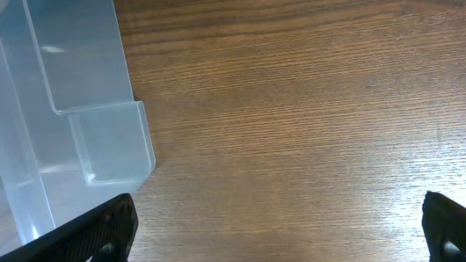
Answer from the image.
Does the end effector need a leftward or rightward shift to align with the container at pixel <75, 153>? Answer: Left
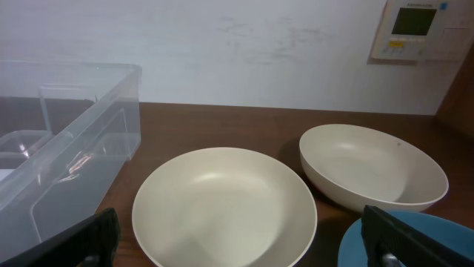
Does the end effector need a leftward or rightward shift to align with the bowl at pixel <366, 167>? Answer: Right
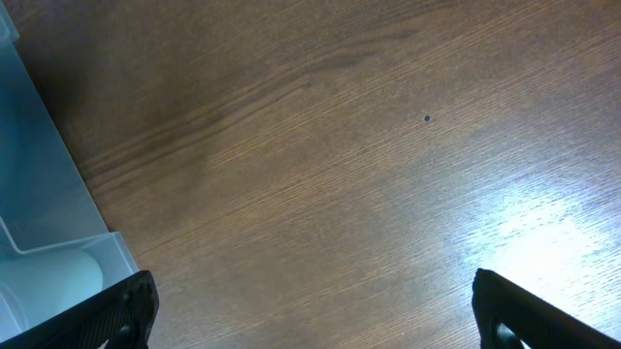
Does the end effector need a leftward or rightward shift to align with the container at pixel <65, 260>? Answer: Left
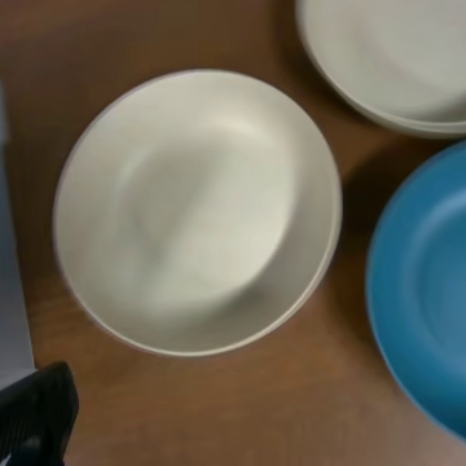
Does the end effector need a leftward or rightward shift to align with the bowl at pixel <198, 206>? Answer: Left
